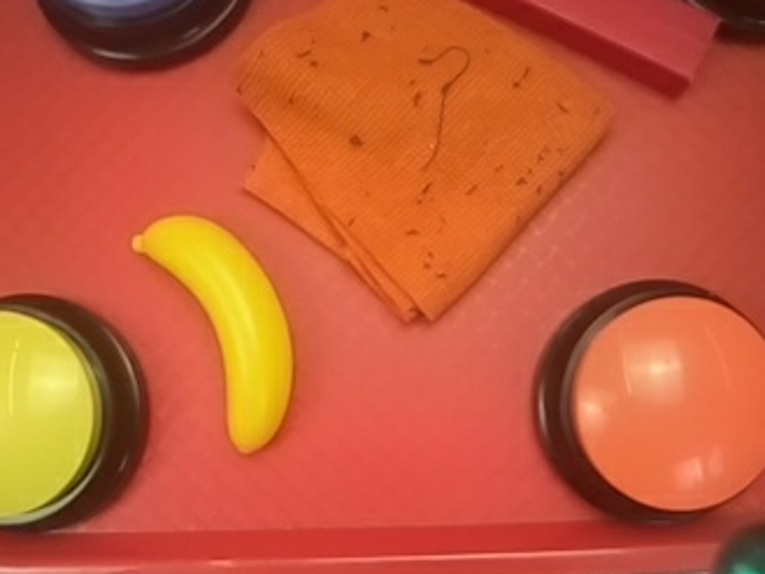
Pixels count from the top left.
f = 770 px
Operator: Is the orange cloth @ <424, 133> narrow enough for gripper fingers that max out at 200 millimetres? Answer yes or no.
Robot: Yes.
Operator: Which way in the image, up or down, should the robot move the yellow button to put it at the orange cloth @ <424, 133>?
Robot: up
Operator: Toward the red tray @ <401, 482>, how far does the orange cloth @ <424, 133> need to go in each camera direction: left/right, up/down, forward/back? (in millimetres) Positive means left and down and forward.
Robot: (+8, +123, +14)
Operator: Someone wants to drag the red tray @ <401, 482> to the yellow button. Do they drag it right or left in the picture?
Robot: left
